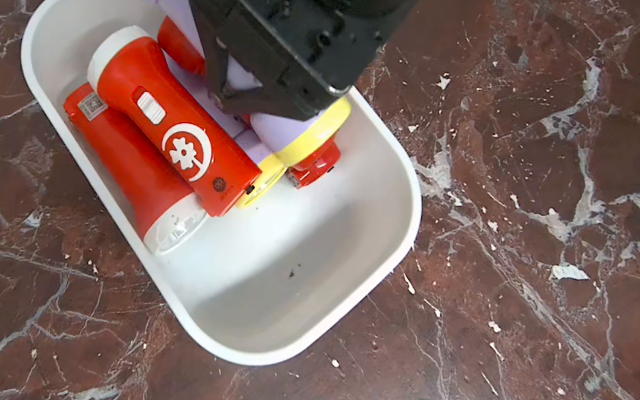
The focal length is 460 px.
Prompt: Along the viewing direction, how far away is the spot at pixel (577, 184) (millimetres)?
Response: About 421mm.

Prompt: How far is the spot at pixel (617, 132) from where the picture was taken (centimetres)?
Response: It's about 45cm away.

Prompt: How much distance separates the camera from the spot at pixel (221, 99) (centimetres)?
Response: Roughly 23cm from the viewpoint.

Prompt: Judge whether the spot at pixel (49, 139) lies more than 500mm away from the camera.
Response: nope

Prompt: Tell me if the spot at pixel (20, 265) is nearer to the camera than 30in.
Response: yep

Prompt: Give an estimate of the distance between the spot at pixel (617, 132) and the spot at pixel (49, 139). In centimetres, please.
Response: Roughly 45cm.

